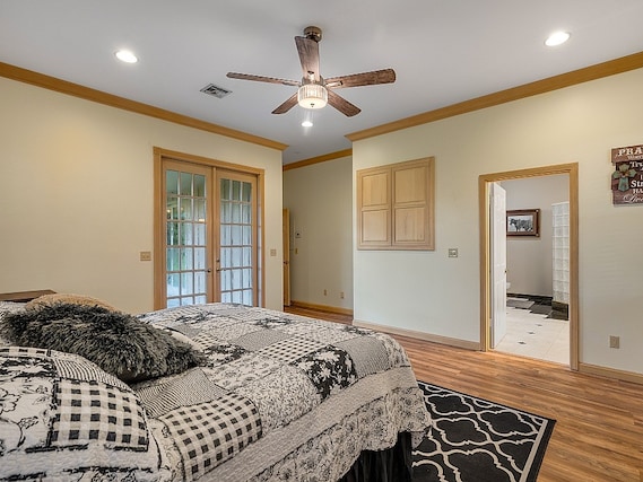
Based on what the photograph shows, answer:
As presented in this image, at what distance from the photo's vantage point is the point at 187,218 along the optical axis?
171 inches

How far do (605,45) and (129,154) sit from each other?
4.59 m

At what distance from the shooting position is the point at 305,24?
2378 millimetres

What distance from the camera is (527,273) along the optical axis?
7.07 m

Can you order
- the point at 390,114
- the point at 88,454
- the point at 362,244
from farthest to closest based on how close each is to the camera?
the point at 362,244 → the point at 390,114 → the point at 88,454

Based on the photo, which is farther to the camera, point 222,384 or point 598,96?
point 598,96

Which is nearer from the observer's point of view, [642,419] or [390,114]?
[642,419]

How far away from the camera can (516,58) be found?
2.77 metres

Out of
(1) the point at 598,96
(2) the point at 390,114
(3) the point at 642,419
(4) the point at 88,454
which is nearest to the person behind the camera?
(4) the point at 88,454

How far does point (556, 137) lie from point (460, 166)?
96cm

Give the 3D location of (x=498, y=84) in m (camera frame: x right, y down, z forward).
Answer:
(1.77, -1.56, 3.24)

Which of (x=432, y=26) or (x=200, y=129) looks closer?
(x=432, y=26)

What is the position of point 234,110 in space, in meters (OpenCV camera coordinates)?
(-1.01, -1.54, 3.96)

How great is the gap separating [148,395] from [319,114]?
3641 millimetres

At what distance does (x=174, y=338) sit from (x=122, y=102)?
3293 mm

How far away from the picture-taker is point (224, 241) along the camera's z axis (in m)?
4.71

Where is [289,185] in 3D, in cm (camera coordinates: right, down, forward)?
(-63, -113, 682)

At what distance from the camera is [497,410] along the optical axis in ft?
7.83

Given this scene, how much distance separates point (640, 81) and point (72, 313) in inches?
168

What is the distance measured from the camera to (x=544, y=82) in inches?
124

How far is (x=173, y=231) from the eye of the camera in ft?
13.8

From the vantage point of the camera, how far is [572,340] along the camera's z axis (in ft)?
10.1

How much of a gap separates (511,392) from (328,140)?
157 inches
